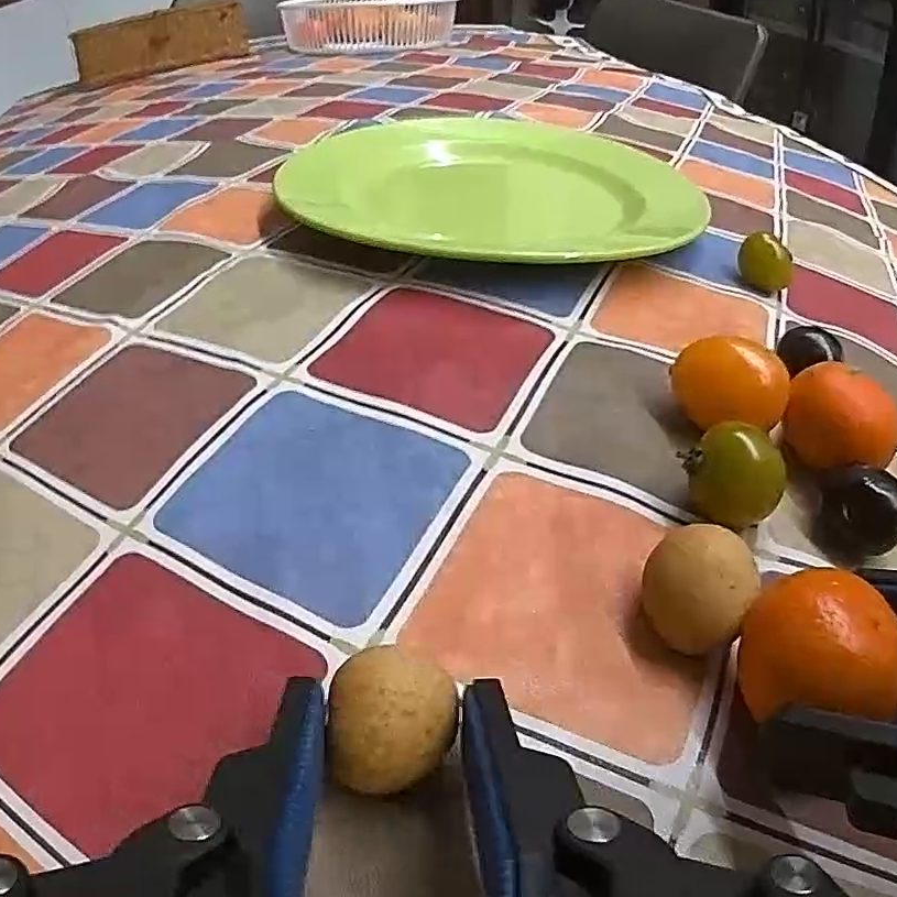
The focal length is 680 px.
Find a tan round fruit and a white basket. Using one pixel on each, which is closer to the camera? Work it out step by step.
Tan round fruit: at (391, 732), depth ≈ 11.2 cm
White basket: at (368, 21), depth ≈ 72.0 cm
Depths: 11.2 < 72.0
Closer: tan round fruit
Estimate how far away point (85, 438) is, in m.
0.203
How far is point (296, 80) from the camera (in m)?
0.592
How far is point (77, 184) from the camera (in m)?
0.401
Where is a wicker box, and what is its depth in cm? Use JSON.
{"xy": [160, 44], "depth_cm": 73.6}
